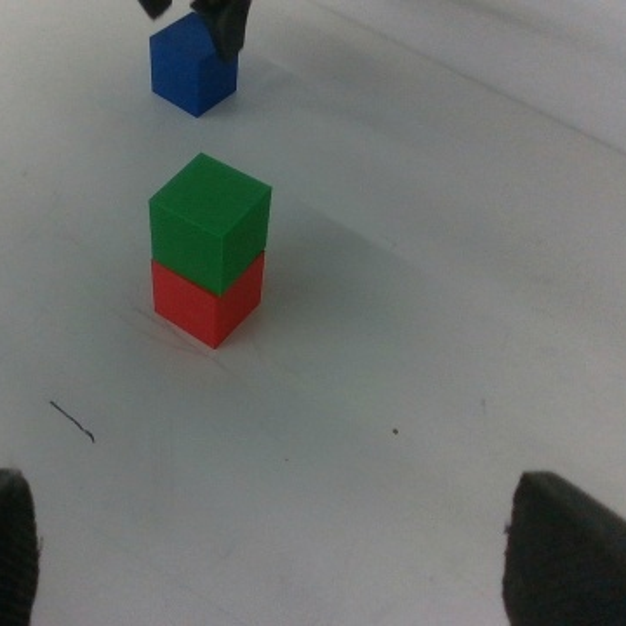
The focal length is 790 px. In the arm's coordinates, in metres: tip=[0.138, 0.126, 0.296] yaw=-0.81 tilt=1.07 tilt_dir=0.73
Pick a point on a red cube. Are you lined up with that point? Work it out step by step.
Red cube: at (206, 303)
Spot straight below the gripper: below the picture
Offset right in the picture ≈ -0.010 m
Offset up in the picture ≈ 0.258 m
Picture right, in the arm's axes = (cos(yaw), sin(yaw)) = (cos(-0.81), sin(-0.81)) = (0.689, -0.724)
Picture up, in the arm's axes = (-sin(yaw), cos(yaw)) = (0.724, 0.689)
Move = offset right × picture right + offset up × picture up = -0.010 × (0.689, -0.724) + 0.258 × (0.724, 0.689) = (0.180, 0.185) m
Target = tip + move = (0.138, 0.126) + (0.180, 0.185) = (0.318, 0.311) m
Distance to move = √(0.180² + 0.185²) = 0.258 m
Lined up (within 0.02 m)? 0.258 ≥ 0.02, so no
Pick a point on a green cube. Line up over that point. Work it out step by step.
Green cube: at (209, 219)
Spot straight below the gripper: below the picture
Offset right in the picture ≈ -0.011 m
Offset up in the picture ≈ 0.257 m
Picture right, in the arm's axes = (cos(yaw), sin(yaw)) = (cos(-0.81), sin(-0.81)) = (0.689, -0.724)
Picture up, in the arm's axes = (-sin(yaw), cos(yaw)) = (0.724, 0.689)
Move = offset right × picture right + offset up × picture up = -0.011 × (0.689, -0.724) + 0.257 × (0.724, 0.689) = (0.178, 0.185) m
Target = tip + move = (0.138, 0.126) + (0.178, 0.185) = (0.316, 0.311) m
Distance to move = √(0.178² + 0.185²) = 0.257 m
Lined up to begin with (within 0.02 m)? 0.257 ≥ 0.02, so no
